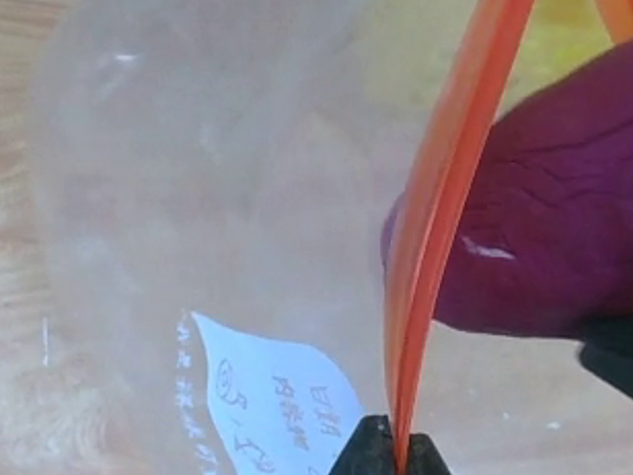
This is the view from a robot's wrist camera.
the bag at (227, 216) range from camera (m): 0.381
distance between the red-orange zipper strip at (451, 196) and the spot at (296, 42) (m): 0.274
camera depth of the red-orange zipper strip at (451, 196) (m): 0.120
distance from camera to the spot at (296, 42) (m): 0.380
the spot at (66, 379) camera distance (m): 0.364
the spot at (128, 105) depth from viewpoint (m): 0.378
